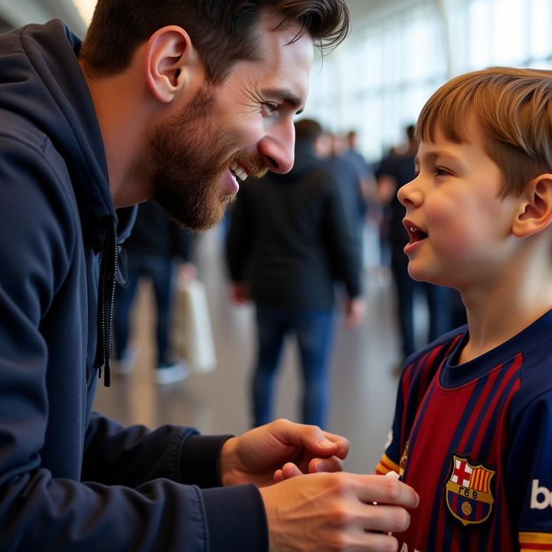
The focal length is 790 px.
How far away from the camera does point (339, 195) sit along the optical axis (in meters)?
4.22

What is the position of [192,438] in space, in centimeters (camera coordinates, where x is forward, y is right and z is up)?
(159, -17, -33)

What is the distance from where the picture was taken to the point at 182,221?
1538 mm

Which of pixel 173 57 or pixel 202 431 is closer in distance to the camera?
pixel 173 57

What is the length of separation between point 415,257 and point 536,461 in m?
0.41

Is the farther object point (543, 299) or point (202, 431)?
point (202, 431)

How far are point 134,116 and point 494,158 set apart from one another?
0.61 meters

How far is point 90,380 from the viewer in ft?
4.64

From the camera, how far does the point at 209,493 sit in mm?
1086

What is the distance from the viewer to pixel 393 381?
223 inches

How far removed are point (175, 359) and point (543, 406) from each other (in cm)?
515

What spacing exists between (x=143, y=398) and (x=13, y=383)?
14.5 feet

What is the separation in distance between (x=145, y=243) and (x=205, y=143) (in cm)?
441

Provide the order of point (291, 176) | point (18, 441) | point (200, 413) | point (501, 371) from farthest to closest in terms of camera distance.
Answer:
point (200, 413), point (291, 176), point (501, 371), point (18, 441)

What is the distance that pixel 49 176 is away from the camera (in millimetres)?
1048

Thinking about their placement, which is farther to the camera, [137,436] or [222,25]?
[137,436]

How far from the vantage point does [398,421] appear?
57.0 inches

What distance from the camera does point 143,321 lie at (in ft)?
25.5

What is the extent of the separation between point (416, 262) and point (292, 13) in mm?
511

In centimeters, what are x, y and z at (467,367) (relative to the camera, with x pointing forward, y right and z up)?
(127, 31, -15)

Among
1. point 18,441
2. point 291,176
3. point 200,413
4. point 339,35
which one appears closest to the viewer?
point 18,441

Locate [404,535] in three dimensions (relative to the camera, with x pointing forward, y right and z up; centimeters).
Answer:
(126, 20, -41)

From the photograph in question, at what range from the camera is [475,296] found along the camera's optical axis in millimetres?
1318
